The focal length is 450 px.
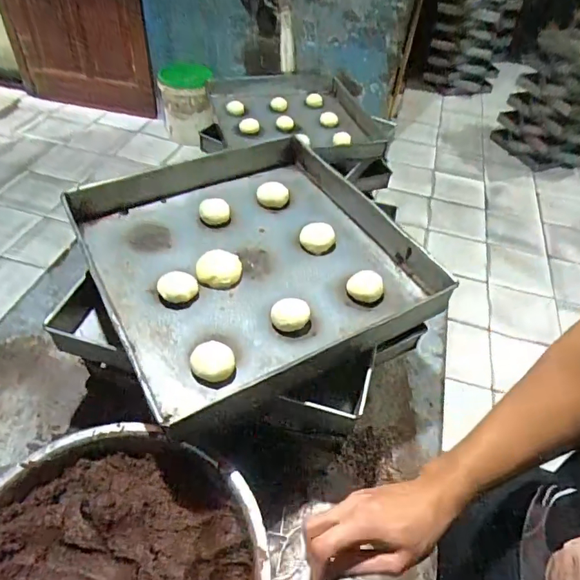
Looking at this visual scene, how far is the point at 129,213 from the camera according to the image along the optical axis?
802 millimetres

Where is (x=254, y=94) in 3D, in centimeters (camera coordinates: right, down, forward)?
(-13.3, -72.8, 167.5)

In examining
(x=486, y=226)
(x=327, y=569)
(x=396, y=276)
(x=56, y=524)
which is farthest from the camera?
(x=486, y=226)

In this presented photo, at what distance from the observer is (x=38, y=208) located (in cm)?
251.5

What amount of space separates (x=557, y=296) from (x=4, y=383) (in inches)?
92.84

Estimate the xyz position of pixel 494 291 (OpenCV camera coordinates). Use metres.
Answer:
(1.013, 0.008, 2.229)

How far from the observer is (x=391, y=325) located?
0.610 metres

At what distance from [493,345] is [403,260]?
139.1cm

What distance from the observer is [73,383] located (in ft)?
2.546

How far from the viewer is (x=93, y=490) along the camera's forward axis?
522mm

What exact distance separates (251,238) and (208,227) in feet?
0.257

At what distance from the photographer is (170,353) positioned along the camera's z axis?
1.981ft

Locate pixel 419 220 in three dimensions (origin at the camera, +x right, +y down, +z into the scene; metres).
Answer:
(0.779, -0.419, 2.700)

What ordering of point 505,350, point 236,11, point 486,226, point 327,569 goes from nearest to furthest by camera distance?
point 327,569 < point 505,350 < point 236,11 < point 486,226

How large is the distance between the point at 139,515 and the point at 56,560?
0.099 m

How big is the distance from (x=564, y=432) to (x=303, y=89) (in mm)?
1493

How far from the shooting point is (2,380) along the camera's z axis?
792mm

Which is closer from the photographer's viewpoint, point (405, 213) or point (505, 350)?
point (505, 350)

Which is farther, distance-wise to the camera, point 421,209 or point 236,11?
point 421,209

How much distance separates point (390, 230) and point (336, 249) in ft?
0.325

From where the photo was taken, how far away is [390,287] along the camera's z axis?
2.349 feet

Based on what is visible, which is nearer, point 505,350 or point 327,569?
point 327,569

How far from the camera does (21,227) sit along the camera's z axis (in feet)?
7.864
